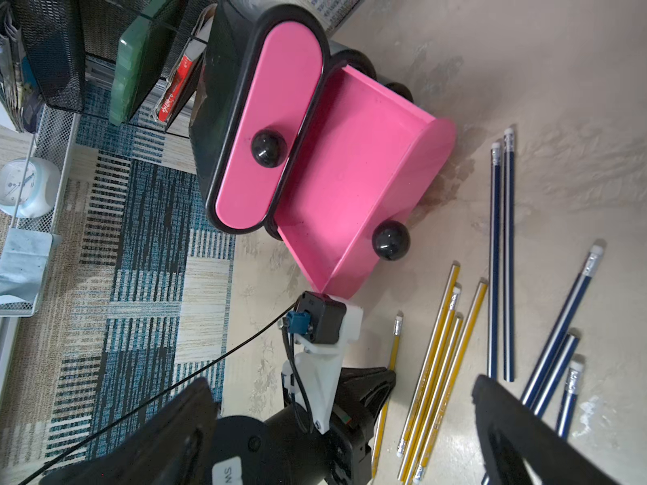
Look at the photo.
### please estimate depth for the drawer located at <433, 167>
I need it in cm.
I'd say 21.2 centimeters.

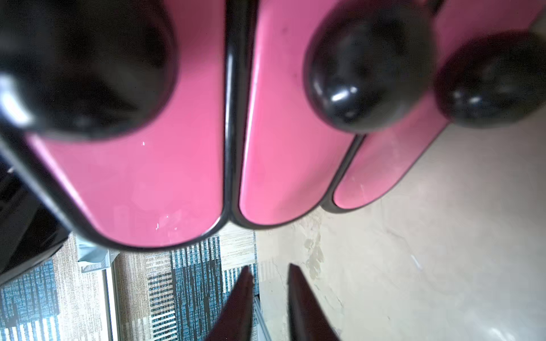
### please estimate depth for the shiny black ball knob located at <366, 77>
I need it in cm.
I'd say 4.5 centimeters.

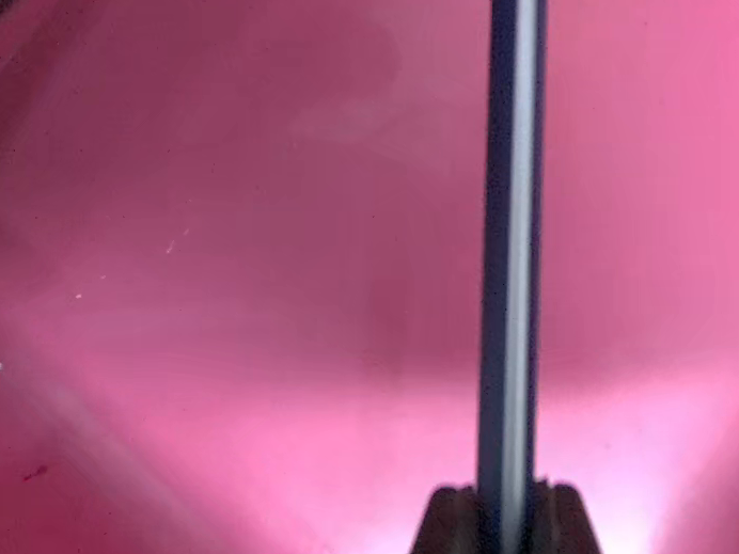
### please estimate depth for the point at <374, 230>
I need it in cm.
I'd say 14.7 centimeters.

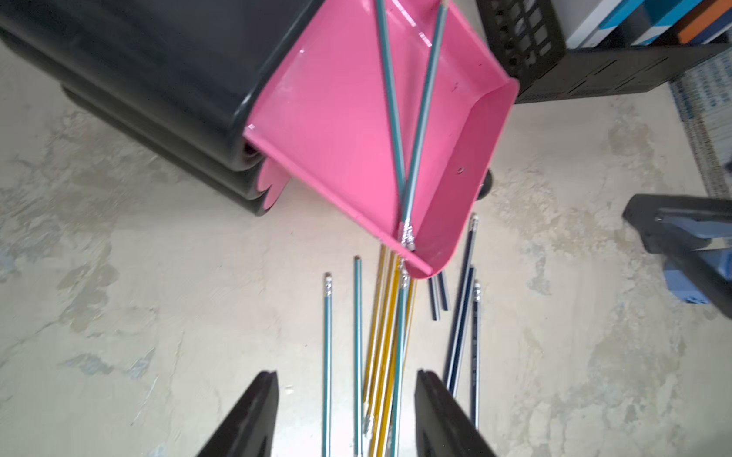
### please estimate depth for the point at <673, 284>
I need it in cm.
I'd say 39.0 centimeters.

